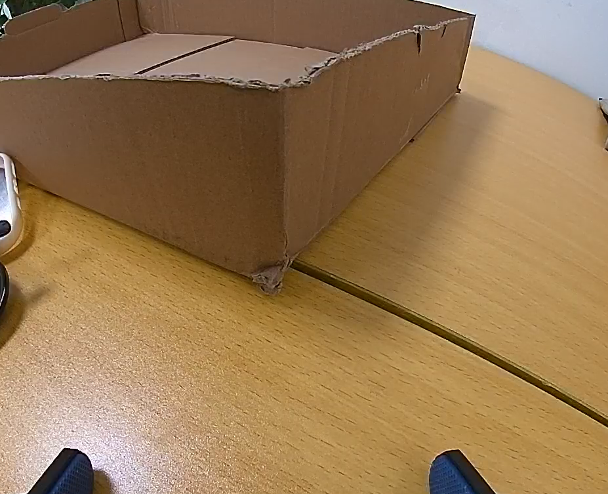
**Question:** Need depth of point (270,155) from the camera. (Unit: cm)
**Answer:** Around 11.0 cm.

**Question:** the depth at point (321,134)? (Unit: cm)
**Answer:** That's 12.6 cm.

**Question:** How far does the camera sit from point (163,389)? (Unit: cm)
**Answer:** Roughly 10.9 cm.

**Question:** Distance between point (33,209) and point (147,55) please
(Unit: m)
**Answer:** That's roughly 0.276 m.

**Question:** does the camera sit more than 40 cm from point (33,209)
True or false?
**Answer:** false

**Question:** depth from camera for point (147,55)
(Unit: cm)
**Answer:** Maybe 37.8 cm.

